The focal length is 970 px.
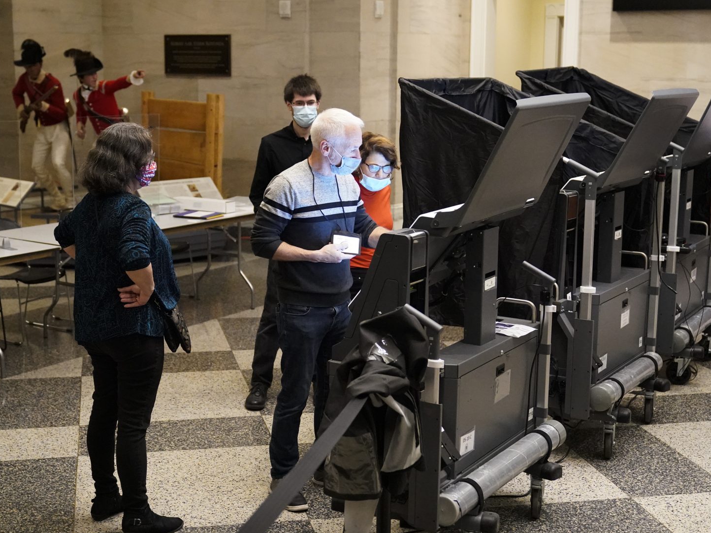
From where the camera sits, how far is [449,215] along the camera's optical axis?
123 inches

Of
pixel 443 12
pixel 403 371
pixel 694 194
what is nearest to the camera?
pixel 403 371

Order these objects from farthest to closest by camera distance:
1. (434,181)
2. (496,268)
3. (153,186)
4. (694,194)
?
(153,186), (694,194), (434,181), (496,268)

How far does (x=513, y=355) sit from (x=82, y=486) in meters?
1.92

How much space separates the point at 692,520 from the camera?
3917mm

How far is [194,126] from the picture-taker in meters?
8.62

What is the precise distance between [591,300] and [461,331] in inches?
91.6

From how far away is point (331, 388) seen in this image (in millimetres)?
3057

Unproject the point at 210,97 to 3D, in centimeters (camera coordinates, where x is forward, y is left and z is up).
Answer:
(859, 128, 149)

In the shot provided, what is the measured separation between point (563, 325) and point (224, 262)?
5.03 metres

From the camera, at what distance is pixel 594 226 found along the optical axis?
14.6 ft

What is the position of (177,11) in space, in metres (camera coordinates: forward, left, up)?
(10.53, 1.94, 2.77)

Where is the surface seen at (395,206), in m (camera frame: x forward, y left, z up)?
(10.46, -0.42, 0.64)

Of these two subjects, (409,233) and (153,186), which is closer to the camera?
(409,233)

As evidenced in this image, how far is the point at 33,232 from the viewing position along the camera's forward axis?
645 centimetres

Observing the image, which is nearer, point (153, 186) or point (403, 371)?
point (403, 371)

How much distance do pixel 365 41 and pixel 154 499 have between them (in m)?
6.53

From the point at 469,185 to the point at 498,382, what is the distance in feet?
3.54

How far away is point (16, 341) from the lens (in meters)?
6.29

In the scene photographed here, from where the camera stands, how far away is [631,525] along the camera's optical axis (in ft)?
12.7

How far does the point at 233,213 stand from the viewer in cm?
728

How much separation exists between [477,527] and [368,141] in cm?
175
